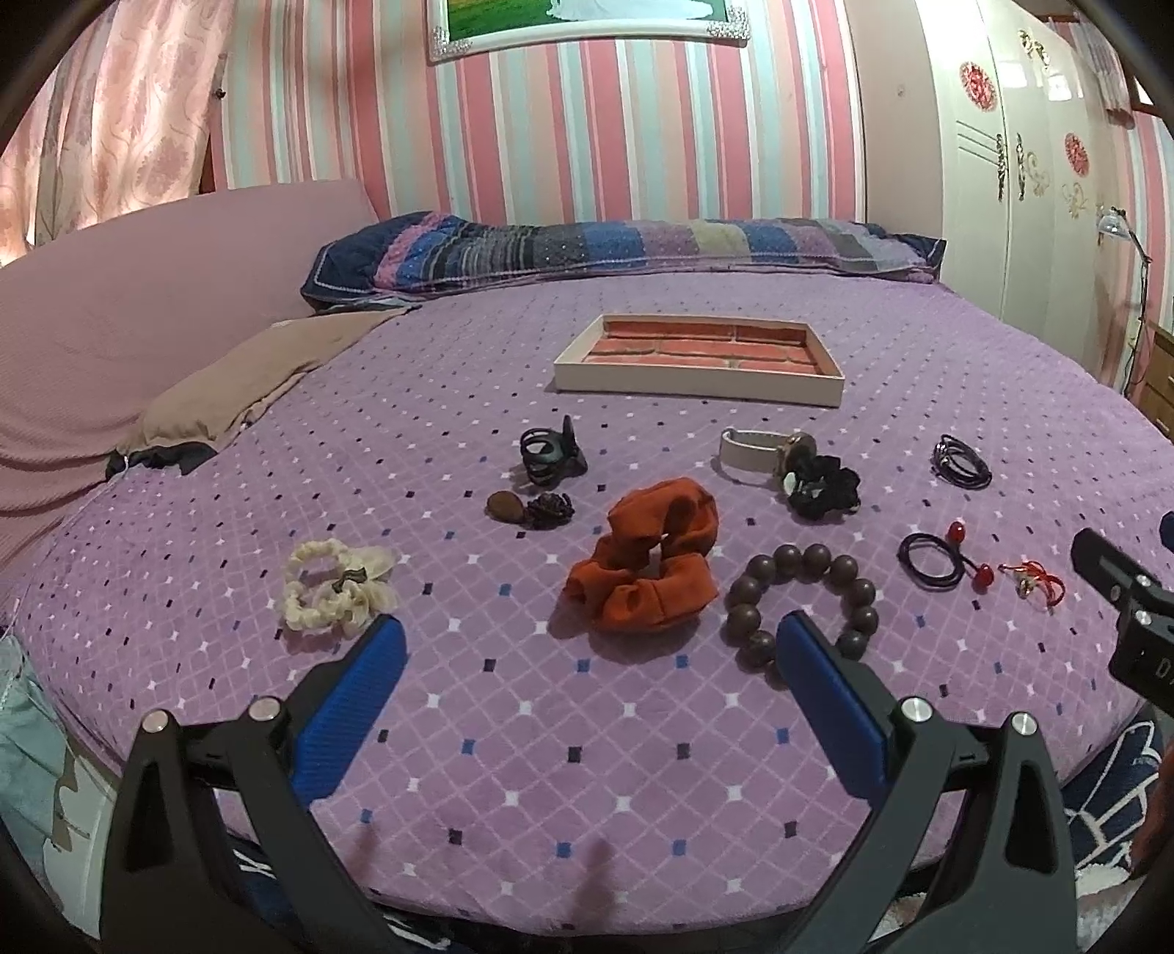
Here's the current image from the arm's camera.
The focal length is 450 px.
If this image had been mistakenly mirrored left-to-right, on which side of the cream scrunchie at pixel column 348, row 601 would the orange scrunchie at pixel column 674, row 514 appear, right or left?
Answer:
Left
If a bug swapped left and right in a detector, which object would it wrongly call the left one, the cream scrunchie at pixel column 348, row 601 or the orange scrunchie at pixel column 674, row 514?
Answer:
The orange scrunchie
